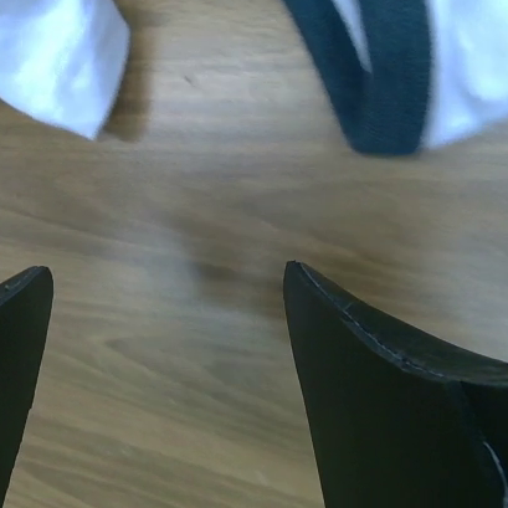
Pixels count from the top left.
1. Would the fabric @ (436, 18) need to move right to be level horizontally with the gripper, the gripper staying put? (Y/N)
N
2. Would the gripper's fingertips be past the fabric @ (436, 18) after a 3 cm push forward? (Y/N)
N
